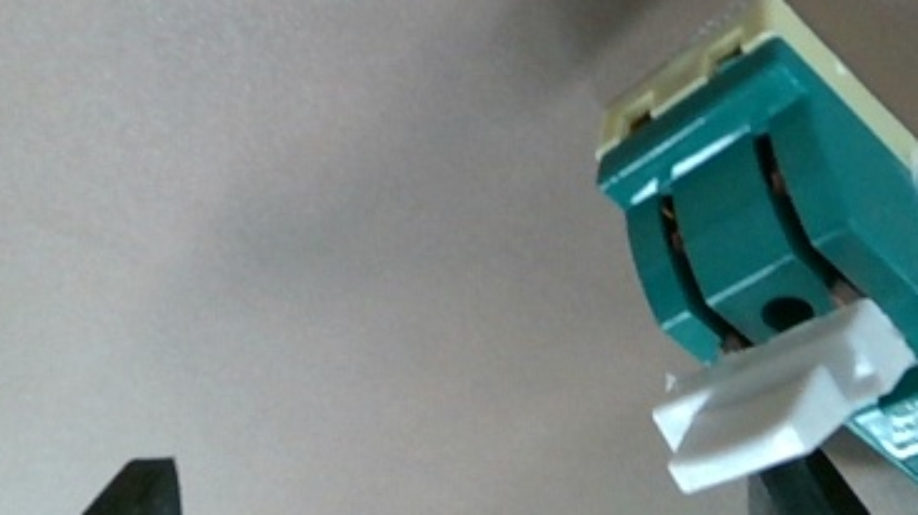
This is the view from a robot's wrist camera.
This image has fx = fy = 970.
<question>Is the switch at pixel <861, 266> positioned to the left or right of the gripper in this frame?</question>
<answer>right</answer>
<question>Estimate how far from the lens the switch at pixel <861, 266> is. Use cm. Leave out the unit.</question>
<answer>15.4</answer>
